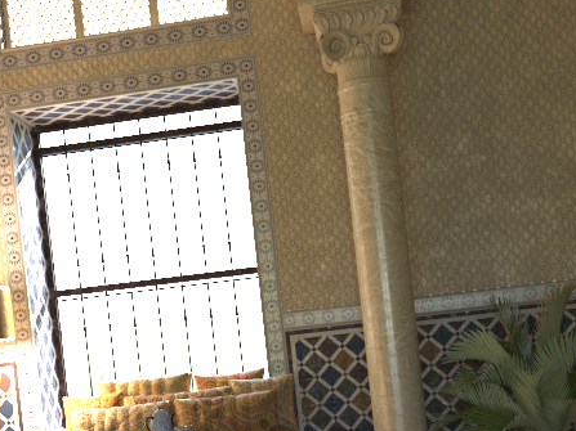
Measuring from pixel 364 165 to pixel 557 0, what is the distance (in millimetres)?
3024

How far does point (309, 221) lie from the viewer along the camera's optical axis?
13520 mm

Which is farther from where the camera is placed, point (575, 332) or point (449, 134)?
point (449, 134)

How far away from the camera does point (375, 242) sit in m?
12.5

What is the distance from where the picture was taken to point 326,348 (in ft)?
43.7

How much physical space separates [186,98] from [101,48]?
1.23 m

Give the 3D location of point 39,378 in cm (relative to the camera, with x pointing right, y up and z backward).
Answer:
(-302, -197, -1362)

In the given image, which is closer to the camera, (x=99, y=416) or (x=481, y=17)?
(x=99, y=416)

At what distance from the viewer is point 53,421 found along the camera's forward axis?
1396 cm

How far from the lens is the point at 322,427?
13.2m

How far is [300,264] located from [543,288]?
2754 millimetres

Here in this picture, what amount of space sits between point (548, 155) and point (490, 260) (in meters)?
1.34

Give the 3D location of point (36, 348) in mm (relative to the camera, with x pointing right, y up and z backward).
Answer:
(-3065, -1598, -13696)

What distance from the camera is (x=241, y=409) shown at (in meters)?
12.5

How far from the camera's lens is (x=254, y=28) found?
13.8 meters

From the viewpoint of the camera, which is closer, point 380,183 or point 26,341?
point 380,183

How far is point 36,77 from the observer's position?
550 inches

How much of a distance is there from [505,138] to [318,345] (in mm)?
3152

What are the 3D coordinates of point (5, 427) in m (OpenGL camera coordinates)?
(-3.43, -2.56, -13.49)

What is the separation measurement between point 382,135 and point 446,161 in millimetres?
1163

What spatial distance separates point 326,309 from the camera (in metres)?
13.4
